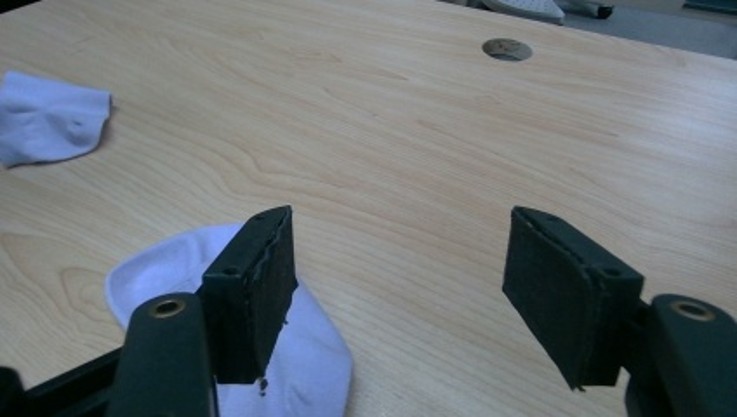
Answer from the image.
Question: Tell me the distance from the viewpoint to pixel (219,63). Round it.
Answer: 36 centimeters

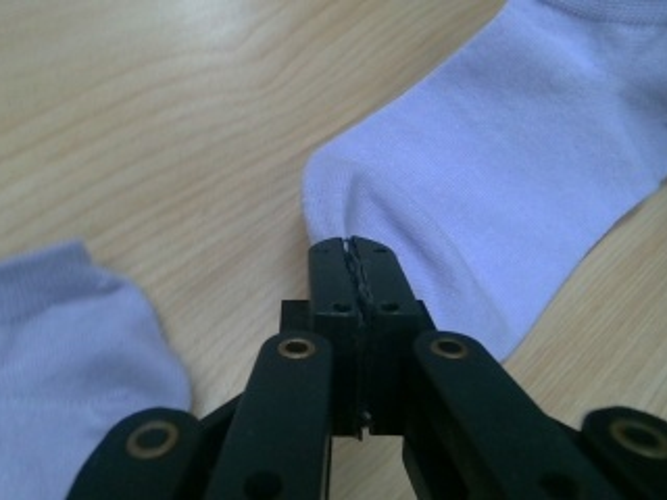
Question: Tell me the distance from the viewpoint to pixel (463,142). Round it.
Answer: 17 centimeters

